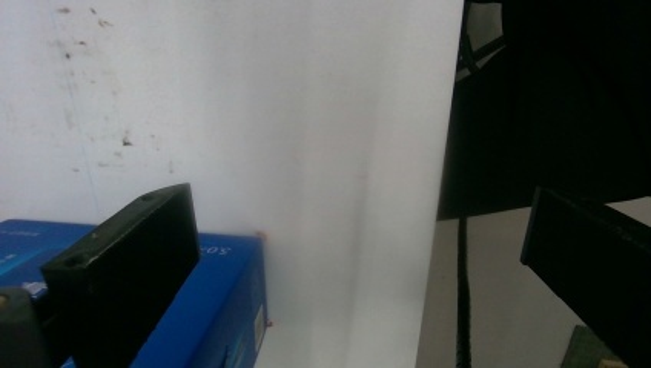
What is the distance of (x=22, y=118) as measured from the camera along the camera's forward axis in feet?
0.907

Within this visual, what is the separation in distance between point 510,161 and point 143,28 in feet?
1.179

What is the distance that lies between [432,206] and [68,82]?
0.308 meters

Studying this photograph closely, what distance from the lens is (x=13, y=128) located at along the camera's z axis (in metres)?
0.280

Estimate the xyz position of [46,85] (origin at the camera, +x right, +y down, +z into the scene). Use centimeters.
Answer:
(-22.4, -8.0, 26.5)

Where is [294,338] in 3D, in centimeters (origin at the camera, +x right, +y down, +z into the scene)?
(-3.1, 15.0, 32.5)

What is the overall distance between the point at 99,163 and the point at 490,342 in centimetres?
119.2

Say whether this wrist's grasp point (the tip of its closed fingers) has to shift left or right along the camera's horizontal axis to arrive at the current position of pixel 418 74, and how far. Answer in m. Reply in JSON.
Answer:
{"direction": "right", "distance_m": 0.057}

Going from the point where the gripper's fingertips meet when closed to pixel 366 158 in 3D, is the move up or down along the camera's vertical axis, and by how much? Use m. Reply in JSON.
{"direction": "up", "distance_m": 0.028}

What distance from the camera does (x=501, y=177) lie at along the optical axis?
0.357 metres

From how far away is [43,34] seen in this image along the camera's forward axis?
253mm

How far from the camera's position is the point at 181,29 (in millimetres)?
244

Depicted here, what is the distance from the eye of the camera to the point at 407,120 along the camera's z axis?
0.823 ft

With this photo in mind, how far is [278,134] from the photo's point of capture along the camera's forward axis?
0.860ft

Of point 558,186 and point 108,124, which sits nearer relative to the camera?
point 108,124

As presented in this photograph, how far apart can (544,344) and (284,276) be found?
1.132m

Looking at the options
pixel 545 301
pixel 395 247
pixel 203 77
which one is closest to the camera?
pixel 203 77

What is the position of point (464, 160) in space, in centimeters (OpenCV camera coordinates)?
(15.2, -2.7, 36.4)

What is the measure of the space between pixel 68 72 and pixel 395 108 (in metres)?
0.257

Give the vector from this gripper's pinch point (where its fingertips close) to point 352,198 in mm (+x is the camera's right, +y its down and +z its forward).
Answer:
(12, 4, 160)

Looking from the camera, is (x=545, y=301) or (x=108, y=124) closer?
(x=108, y=124)

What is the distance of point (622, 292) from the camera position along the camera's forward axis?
0.219 ft

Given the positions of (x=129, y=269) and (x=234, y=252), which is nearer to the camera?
(x=129, y=269)

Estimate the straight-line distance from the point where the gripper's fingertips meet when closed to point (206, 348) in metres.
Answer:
0.134

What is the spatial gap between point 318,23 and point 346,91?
5.0cm

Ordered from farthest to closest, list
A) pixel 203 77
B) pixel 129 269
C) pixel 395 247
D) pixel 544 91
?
1. pixel 544 91
2. pixel 395 247
3. pixel 203 77
4. pixel 129 269

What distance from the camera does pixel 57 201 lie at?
29.9 cm
